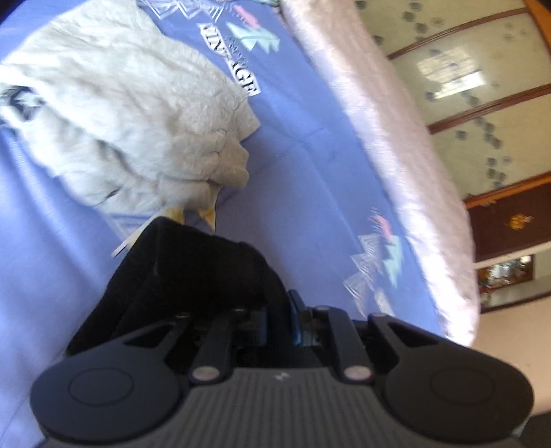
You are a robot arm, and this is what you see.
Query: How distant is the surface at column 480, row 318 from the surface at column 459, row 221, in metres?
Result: Around 1.386 m.
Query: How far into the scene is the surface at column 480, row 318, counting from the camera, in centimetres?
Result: 169.1 cm from the camera.
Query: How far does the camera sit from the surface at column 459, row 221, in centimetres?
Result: 102.7 cm, roughly.
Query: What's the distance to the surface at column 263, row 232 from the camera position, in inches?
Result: I'd estimate 11.9 in.
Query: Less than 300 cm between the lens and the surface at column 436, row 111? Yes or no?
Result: yes
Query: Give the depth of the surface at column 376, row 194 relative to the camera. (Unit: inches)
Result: Somewhere near 23.2 in.
